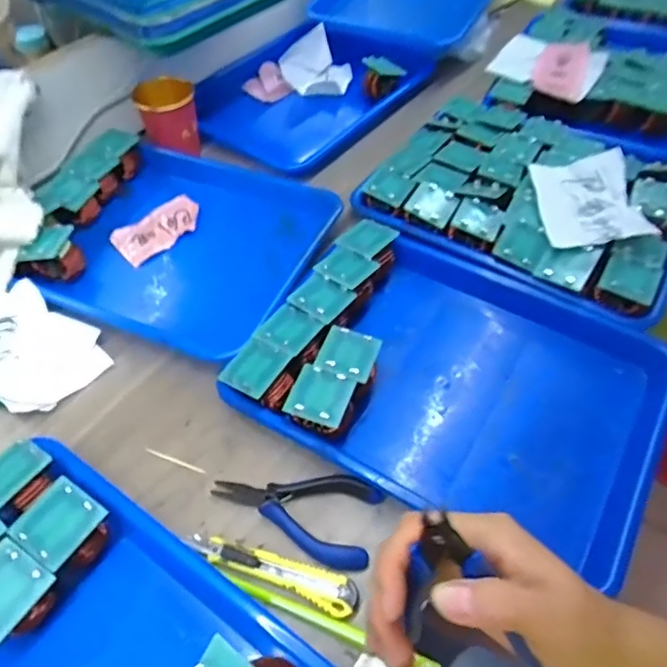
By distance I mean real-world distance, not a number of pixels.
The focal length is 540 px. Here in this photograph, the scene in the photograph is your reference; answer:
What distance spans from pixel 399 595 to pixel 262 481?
0.23 m

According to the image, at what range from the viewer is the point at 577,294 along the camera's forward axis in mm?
503

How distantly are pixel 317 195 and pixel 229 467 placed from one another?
318 millimetres

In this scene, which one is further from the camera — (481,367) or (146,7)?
(146,7)

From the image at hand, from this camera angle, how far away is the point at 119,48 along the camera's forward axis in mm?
688

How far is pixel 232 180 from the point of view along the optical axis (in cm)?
66.1

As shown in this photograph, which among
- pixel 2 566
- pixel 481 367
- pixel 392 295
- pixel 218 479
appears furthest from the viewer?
pixel 392 295

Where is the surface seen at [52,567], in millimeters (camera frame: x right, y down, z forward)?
(-183, 152, 350)

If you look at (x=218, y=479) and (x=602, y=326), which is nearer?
(x=218, y=479)

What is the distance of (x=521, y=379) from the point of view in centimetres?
48.1

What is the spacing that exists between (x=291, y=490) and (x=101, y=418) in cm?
18.9

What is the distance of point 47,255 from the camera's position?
0.53 meters

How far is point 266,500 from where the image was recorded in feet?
1.32

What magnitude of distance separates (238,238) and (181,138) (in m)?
0.19

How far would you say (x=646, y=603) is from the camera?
134.0 cm

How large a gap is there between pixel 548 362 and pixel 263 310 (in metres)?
0.27

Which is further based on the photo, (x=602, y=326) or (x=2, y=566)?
(x=602, y=326)

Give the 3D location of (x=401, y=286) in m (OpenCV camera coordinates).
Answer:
(0.069, -0.048, 0.543)

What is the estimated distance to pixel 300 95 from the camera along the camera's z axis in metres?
0.83

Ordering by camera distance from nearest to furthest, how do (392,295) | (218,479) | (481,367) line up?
(218,479)
(481,367)
(392,295)

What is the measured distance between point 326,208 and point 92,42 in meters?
0.39

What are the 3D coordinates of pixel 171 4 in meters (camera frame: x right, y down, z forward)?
(-0.168, -0.340, 0.556)

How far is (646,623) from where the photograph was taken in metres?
0.25
